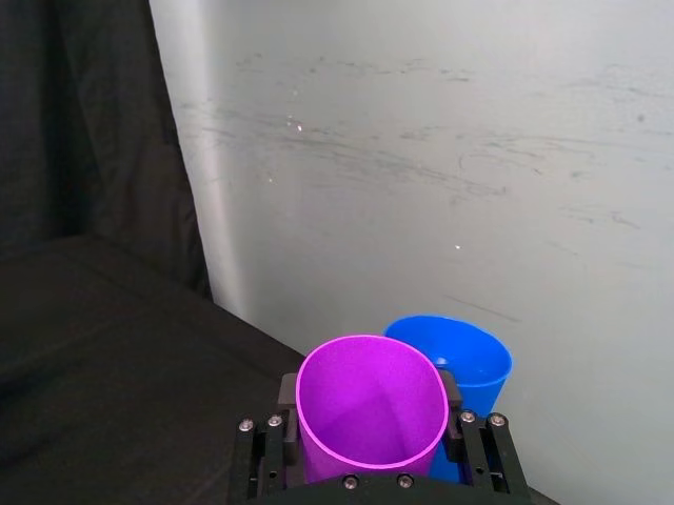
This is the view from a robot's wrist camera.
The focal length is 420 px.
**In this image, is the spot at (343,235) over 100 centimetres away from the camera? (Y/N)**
N

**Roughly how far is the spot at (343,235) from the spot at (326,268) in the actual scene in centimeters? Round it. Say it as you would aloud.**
Ten centimetres

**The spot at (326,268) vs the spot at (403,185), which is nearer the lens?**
The spot at (403,185)

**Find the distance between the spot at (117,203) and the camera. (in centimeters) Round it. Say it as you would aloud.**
Eighty-two centimetres

